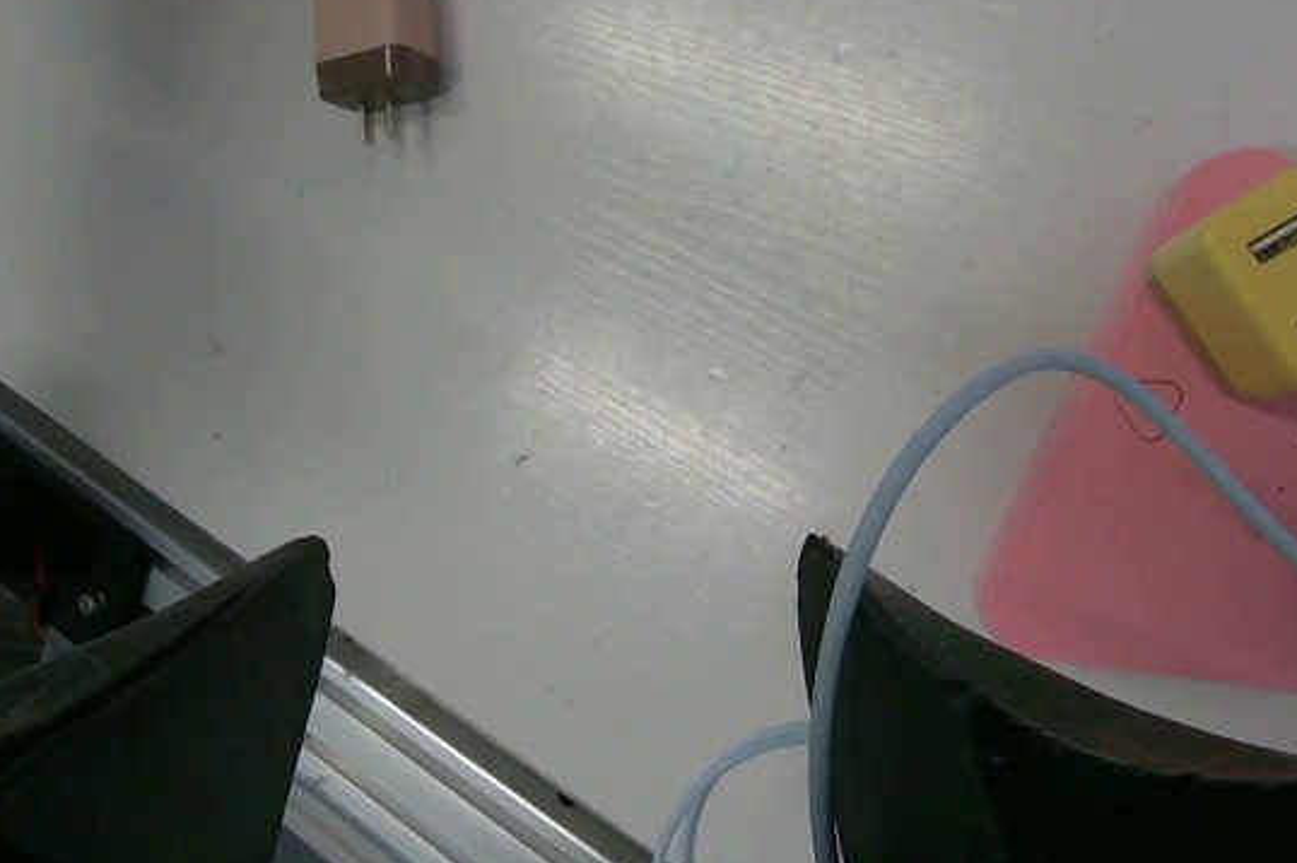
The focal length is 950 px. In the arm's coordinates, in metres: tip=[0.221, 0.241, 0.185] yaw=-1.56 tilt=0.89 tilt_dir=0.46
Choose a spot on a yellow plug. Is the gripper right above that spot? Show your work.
Yellow plug: pixel (1252, 278)
Spot straight below the gripper: (840, 450)
Gap right in the image: about 0.099 m
Gap up in the image: about 0.047 m
Image right, in the arm's axes = (cos(yaw), sin(yaw)) = (cos(-1.56), sin(-1.56)) = (0.011, -1.000)
Image up, in the arm's axes = (-sin(yaw), cos(yaw)) = (1.000, 0.011)
Move = gap right * image right + gap up * image up = 0.099 * (0.011, -1.000) + 0.047 * (1.000, 0.011) = (0.048, -0.098) m
Goal = tip + move = (0.221, 0.241) + (0.048, -0.098) = (0.269, 0.143) m
Length of the move = sqrt(0.048^2 + (-0.098)^2) = 0.109 m
Lined up (within 0.02 m)? 0.109 >= 0.02, so no
